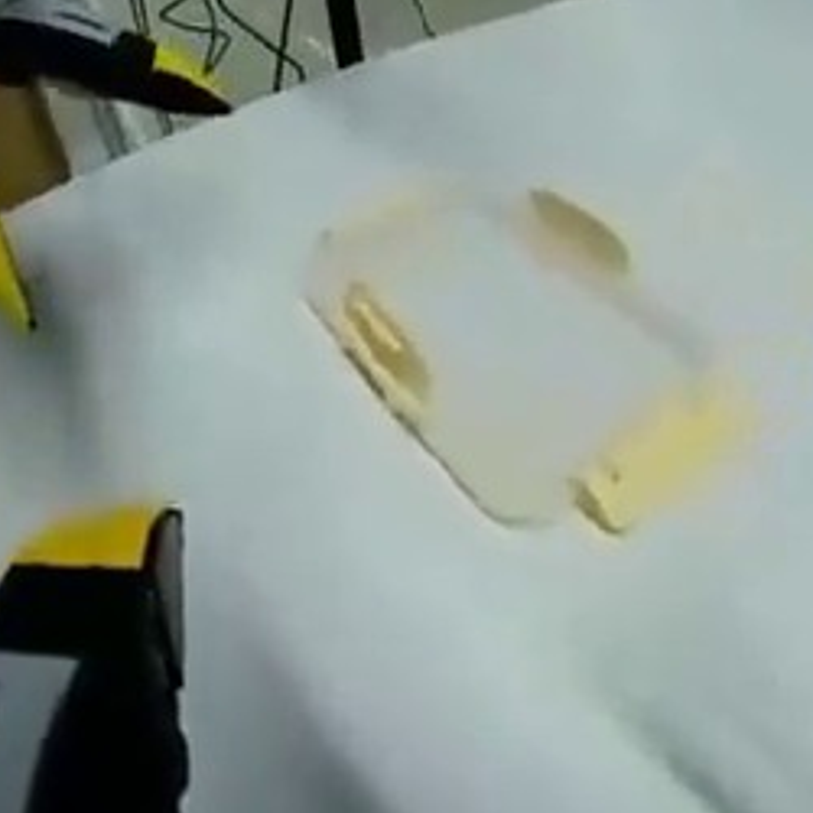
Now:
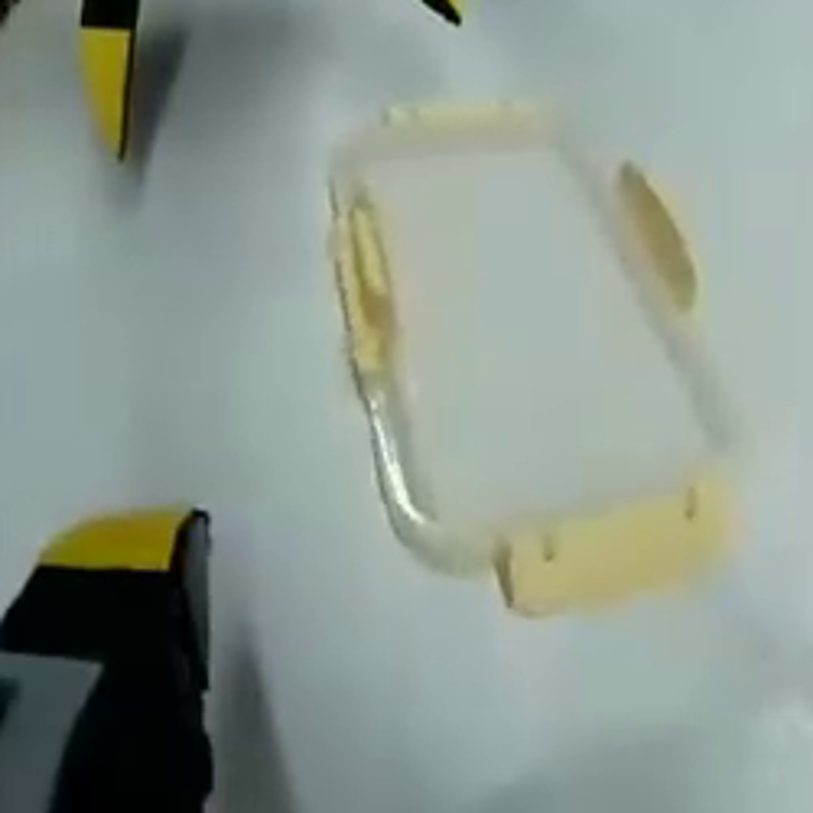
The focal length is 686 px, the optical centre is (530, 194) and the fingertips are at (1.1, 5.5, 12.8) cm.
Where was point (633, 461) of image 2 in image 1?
[631, 397]
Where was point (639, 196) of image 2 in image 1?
[553, 209]
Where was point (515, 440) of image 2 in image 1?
[545, 416]
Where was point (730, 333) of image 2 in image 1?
[667, 280]
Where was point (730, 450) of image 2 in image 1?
[707, 358]
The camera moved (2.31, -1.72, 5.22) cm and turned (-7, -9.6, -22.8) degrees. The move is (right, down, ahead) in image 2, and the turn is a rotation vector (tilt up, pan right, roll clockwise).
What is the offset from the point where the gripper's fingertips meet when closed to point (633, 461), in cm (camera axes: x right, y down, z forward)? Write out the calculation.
Same point in image 1: (631, 397)
Lens distortion: too large to triangulate
Depth by eye ≈ 19.2 cm
Right of the camera ≈ 3.0 cm
Down from the camera ≈ 8.0 cm
From the fingertips = (right, down, depth) − fingertips = (3.0, 8.0, 19.2) − (1.1, 5.5, 12.8) = (1.9, 2.5, 6.4) cm
Would the fingertips close on that exact spot? no
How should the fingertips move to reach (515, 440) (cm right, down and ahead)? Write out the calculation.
Same point in image 1: (545, 416)
Lens distortion: small
Corrected for the turn = (545, 416) rotated by (7, 9.6, 22.8) degrees = (587, 341)
Shift in y = 341 − 440 = -99 px
Pixels from centre = 341 − 194 = 147 px
Depth = (focal length × move down − pixels from centre × move ahead) ÷ shift = (686 × (-1.72) − 147 × 5.22) ÷ (-99) = (-1179.92 − 767.34) ÷ (-99) = -1947.26 ÷ (-99) = 19.7 cm
Right of the camera ≈ -0.5 cm
Down from the camera ≈ 7.4 cm
From the fingertips = (right, down, depth) − fingertips = (-0.5, 7.4, 19.7) − (1.1, 5.5, 12.8) = (-1.6, 1.9, 6.9) cm
Would the fingertips close on that exact spot? no
